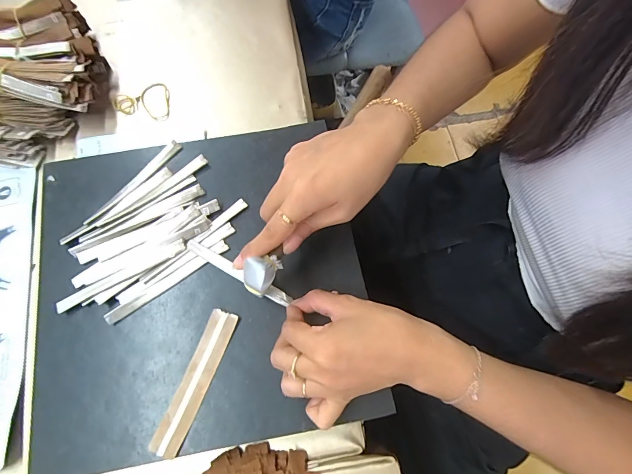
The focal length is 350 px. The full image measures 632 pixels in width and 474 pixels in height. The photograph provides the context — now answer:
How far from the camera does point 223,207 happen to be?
1.160ft

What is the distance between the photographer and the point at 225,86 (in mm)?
432

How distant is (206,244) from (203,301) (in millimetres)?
55

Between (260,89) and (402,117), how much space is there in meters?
0.227

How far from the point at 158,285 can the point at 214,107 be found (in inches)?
8.85

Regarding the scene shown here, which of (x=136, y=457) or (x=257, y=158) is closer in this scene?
(x=136, y=457)

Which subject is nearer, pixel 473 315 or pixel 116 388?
pixel 116 388

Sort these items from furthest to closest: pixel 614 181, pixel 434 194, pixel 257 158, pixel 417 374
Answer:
pixel 434 194, pixel 257 158, pixel 417 374, pixel 614 181

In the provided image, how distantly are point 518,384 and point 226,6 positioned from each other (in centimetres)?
55.1

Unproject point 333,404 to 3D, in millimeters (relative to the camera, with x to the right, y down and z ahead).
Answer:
(13, 132, 273)

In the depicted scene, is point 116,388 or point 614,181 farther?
point 116,388

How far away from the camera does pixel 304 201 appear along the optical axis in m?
0.255

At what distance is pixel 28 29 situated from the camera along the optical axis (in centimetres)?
41.0

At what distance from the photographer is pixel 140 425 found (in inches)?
11.42

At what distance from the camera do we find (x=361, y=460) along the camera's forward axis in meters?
0.300

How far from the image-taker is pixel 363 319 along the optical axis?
26.2 centimetres

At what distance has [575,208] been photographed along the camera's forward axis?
0.215 meters

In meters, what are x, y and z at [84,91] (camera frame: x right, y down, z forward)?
(-0.256, -0.161, 0.382)

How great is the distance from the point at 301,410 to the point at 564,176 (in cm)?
26.2

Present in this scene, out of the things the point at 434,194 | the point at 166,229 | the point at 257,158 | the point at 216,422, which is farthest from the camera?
the point at 434,194

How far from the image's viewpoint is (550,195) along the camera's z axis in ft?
0.752

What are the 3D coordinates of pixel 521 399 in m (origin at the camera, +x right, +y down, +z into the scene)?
(0.151, 0.119, 0.254)

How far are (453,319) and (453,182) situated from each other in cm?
17.1
